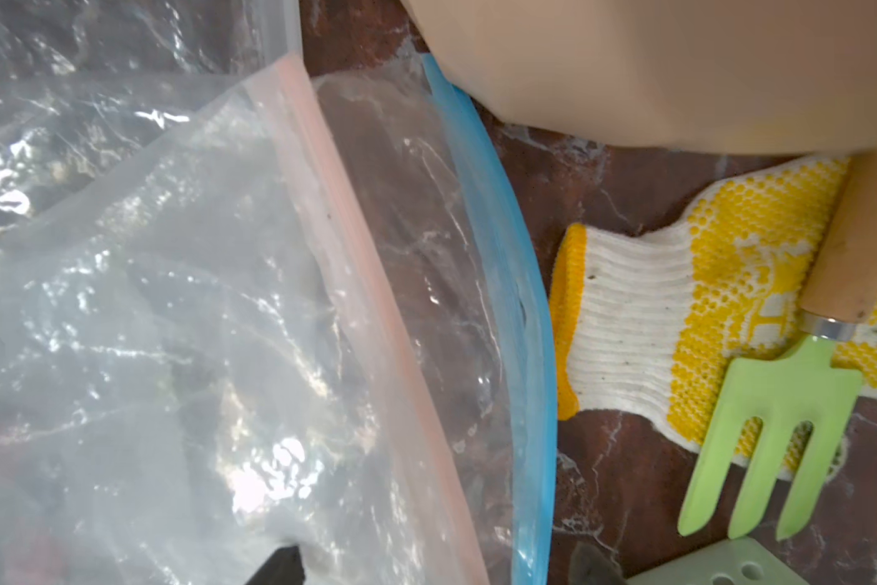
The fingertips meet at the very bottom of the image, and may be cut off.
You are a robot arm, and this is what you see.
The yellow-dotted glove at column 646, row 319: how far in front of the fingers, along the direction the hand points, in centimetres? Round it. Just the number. 9
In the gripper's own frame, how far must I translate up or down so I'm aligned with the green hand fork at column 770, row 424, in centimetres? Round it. 4 down
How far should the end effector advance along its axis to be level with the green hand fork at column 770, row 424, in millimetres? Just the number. 92
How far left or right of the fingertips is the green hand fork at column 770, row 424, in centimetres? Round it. 16 to the right
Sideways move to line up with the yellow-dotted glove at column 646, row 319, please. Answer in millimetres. 87 to the right
